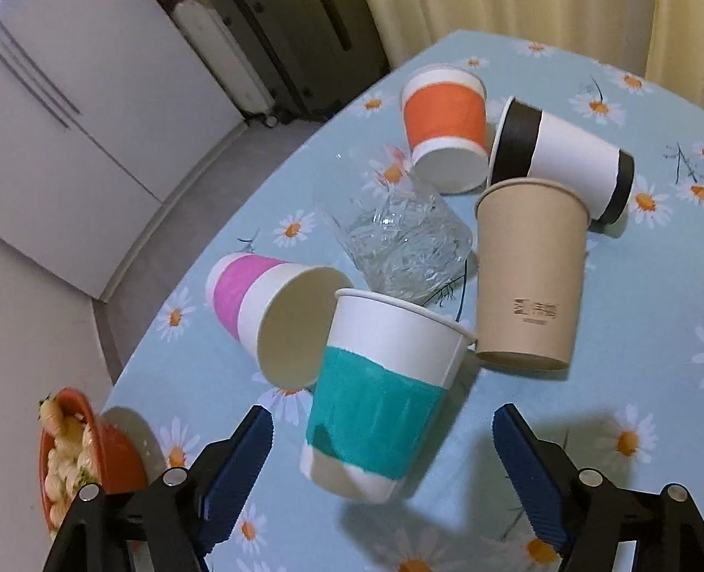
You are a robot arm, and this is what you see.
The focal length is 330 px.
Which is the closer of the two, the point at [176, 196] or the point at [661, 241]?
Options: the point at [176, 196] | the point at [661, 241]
the point at [661, 241]
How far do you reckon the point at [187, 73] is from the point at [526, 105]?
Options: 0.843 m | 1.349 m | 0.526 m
1.349 m
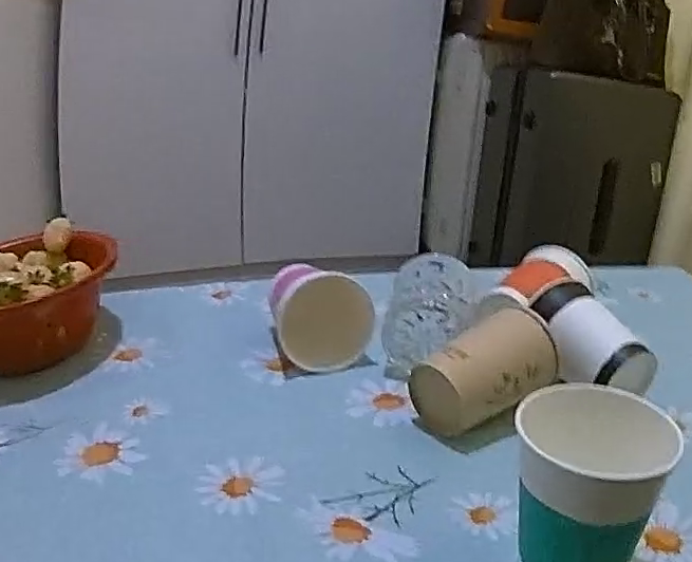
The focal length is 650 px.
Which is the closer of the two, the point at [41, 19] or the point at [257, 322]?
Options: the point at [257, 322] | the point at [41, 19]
the point at [257, 322]
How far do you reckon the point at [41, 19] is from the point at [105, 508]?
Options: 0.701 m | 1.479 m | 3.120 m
1.479 m
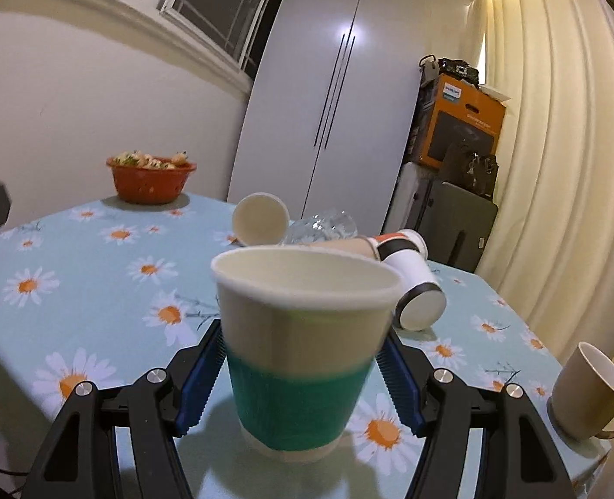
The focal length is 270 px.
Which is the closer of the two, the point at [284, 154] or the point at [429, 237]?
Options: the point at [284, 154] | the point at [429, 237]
the point at [429, 237]
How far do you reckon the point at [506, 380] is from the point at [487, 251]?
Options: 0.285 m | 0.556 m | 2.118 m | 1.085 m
1.085 m
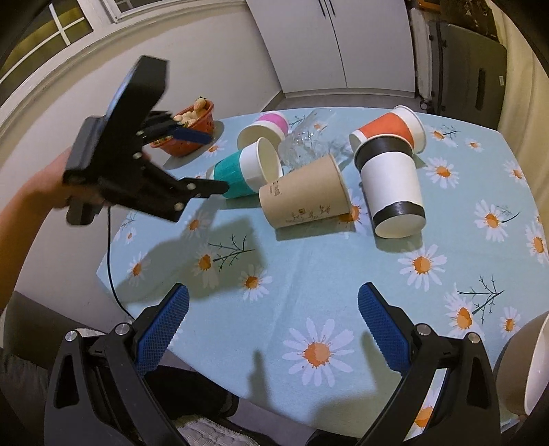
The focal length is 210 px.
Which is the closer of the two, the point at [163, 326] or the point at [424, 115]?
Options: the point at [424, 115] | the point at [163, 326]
the point at [163, 326]
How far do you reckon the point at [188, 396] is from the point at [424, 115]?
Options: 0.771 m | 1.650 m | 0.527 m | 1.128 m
0.771 m
